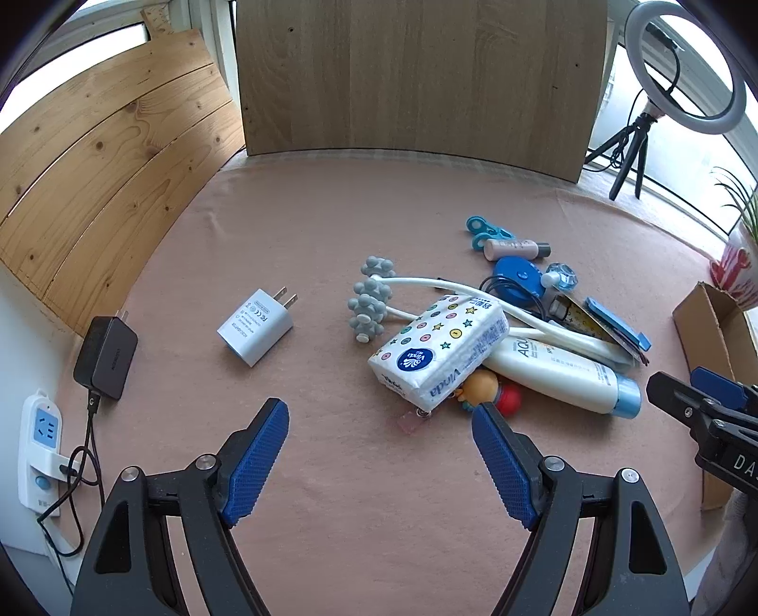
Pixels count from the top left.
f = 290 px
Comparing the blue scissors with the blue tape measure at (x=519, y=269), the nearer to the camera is the blue tape measure.
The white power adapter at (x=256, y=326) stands 0.023 m high.
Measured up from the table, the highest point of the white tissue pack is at 0.051 m.
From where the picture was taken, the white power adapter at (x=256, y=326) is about 0.187 m away.
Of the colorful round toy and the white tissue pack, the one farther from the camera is the colorful round toy.
